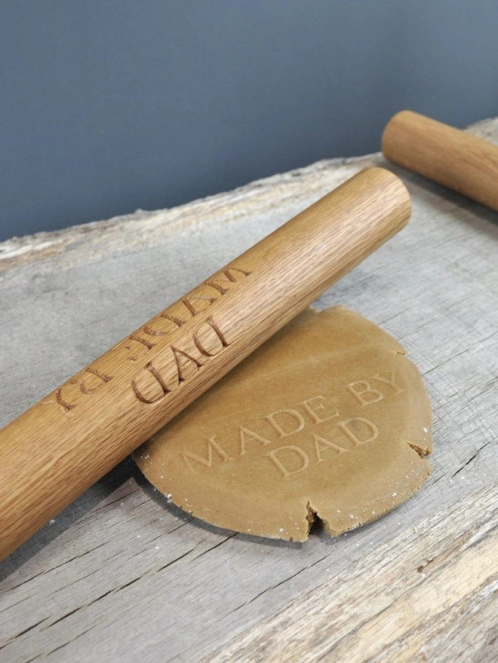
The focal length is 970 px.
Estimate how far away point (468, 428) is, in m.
0.493
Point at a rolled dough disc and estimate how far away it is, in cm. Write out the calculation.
Location: (299, 433)
Opposite edges: (157, 487), (422, 386)
Span in pixels = sqrt((422 - 157)**2 + (487 - 386)**2) = 284 px
Real span ~ 13.5 cm
Depth = focal length * real span / span in pixels = 970 * 13.5 / 284 = 46.1 cm
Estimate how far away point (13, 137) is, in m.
0.585
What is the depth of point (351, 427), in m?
0.465
